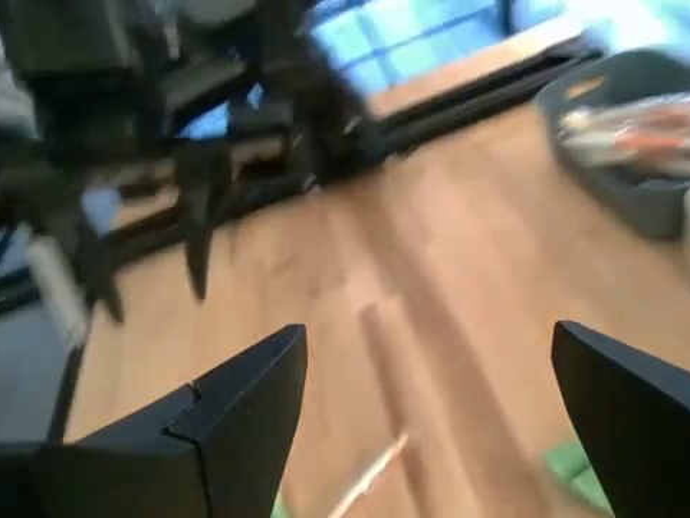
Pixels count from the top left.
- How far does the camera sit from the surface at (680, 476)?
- about 6.1 centimetres
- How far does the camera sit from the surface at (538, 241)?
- about 44.7 centimetres
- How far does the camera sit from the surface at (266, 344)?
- about 9.3 centimetres
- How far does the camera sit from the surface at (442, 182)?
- about 55.4 centimetres
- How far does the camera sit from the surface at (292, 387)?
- about 9.5 centimetres
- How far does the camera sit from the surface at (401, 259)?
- about 49.4 centimetres
